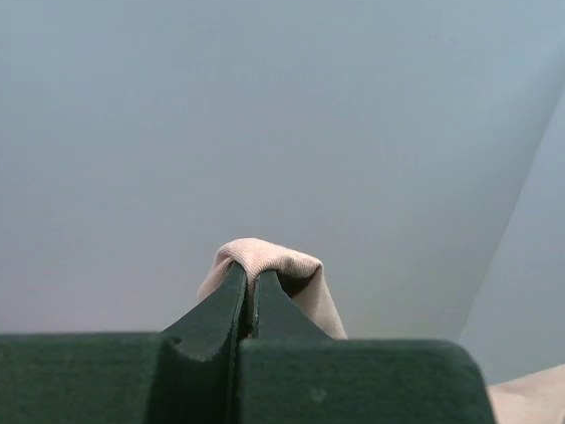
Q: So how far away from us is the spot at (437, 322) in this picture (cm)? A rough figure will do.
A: 107 centimetres
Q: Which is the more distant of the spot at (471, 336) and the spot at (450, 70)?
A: the spot at (471, 336)
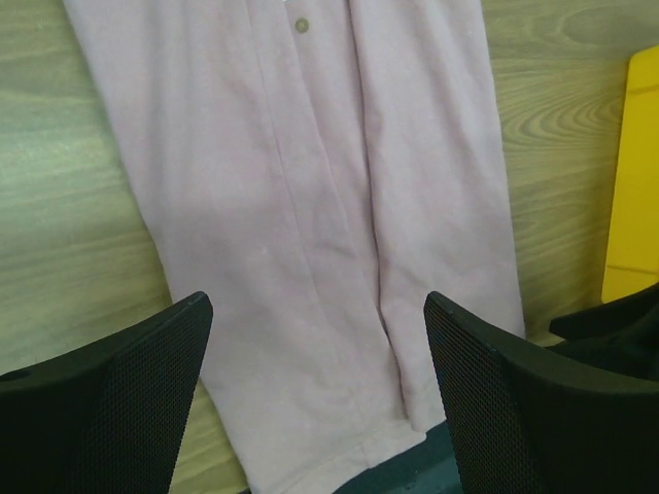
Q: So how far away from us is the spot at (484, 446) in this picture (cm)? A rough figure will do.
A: 9 centimetres
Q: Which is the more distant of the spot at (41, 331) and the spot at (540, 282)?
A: the spot at (540, 282)
